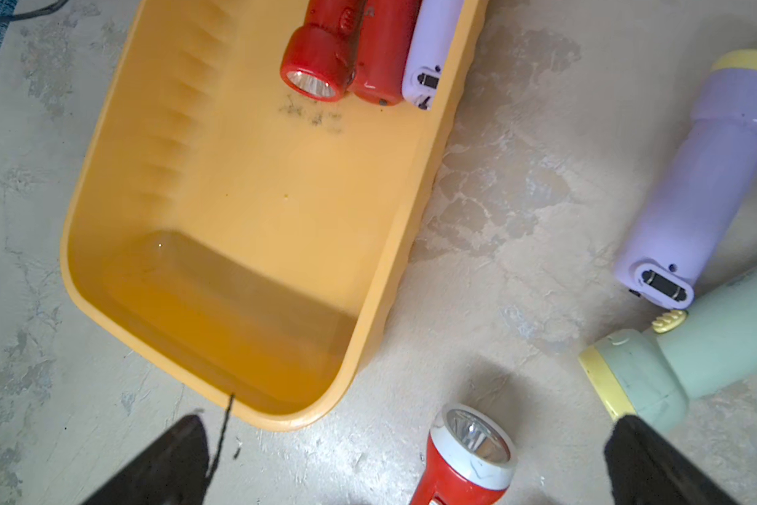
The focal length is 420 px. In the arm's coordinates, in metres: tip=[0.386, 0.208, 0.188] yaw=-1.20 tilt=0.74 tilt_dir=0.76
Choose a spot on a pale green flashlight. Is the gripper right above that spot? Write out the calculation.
Pale green flashlight: pixel (753, 330)
Going straight down, the gripper lands at: (505, 359)
Offset right in the picture: about 0.115 m
Offset up in the picture: about 0.021 m
Picture right, in the arm's axes = (cos(yaw), sin(yaw)) = (cos(-1.20), sin(-1.20)) = (0.362, -0.932)
Picture up, in the arm's axes = (-sin(yaw), cos(yaw)) = (0.932, 0.362)
Move = offset right * picture right + offset up * picture up = 0.115 * (0.362, -0.932) + 0.021 * (0.932, 0.362) = (0.061, -0.100) m
Target = tip + move = (0.386, 0.208) + (0.061, -0.100) = (0.447, 0.108) m
Length of the move = sqrt(0.061^2 + (-0.100)^2) = 0.117 m
Lined up (within 0.02 m)? 0.117 >= 0.02, so no
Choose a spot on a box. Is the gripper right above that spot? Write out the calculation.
Box: pixel (236, 201)
Going straight down, the gripper lands at: (505, 359)
Offset right in the picture: about -0.213 m
Offset up in the picture: about 0.107 m
Picture right, in the arm's axes = (cos(yaw), sin(yaw)) = (cos(-1.20), sin(-1.20)) = (0.362, -0.932)
Picture up, in the arm's axes = (-sin(yaw), cos(yaw)) = (0.932, 0.362)
Move = offset right * picture right + offset up * picture up = -0.213 * (0.362, -0.932) + 0.107 * (0.932, 0.362) = (0.023, 0.237) m
Target = tip + move = (0.386, 0.208) + (0.023, 0.237) = (0.409, 0.445) m
Length of the move = sqrt(0.023^2 + 0.237^2) = 0.238 m
Lined up (within 0.02 m)? 0.238 >= 0.02, so no
